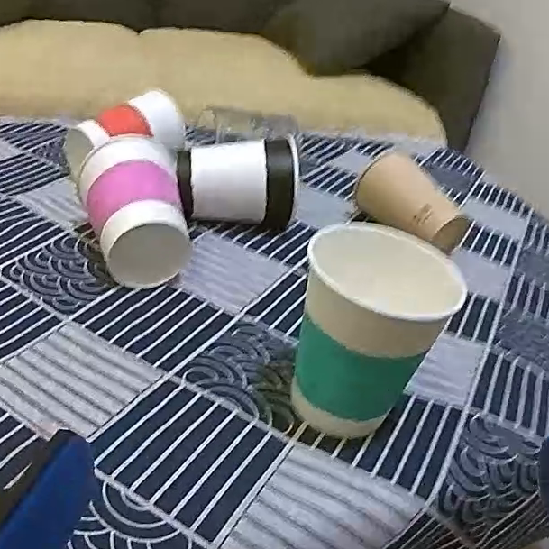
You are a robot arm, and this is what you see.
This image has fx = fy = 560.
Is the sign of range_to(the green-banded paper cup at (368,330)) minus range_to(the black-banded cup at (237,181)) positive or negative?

Negative

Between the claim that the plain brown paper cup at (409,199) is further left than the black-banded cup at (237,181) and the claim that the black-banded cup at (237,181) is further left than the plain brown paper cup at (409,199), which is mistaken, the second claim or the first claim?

The first claim

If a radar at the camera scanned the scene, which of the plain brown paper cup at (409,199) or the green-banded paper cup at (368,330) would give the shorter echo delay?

The green-banded paper cup

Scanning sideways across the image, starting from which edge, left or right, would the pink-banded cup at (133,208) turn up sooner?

Left

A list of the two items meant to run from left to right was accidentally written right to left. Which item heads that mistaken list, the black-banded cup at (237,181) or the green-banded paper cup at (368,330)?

The green-banded paper cup

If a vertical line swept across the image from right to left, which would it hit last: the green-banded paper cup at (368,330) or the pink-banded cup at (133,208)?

The pink-banded cup

